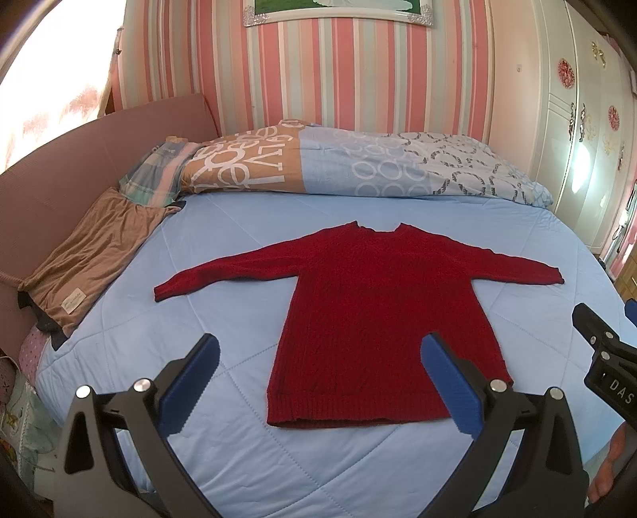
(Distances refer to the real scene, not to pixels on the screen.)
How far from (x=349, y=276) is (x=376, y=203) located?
41.8 cm

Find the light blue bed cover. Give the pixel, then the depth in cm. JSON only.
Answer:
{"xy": [239, 458], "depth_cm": 25.2}

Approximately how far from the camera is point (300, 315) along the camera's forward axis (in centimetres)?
45.6

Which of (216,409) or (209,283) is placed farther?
(209,283)

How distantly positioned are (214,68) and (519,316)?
2.209 meters

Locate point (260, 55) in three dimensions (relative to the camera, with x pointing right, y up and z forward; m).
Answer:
(-0.412, 1.471, 1.256)

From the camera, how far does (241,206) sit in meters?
0.870

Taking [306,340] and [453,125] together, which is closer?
[306,340]

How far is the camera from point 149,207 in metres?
0.841

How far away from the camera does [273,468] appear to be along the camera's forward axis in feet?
0.800

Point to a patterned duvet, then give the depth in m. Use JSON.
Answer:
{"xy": [358, 167], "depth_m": 0.857}

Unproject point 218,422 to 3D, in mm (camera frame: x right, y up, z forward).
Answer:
(-152, -245, 293)

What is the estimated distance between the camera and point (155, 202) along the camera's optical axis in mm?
902

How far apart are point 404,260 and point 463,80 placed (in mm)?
1693

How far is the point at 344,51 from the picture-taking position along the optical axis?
121.7cm

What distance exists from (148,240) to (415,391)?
35.32 inches

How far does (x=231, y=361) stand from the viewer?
1.251 ft

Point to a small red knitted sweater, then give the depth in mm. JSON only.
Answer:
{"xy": [374, 303], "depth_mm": 477}

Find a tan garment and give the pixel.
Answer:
(92, 255)

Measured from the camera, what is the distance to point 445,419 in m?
0.281

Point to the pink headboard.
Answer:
(80, 159)

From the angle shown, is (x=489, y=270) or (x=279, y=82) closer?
(x=489, y=270)
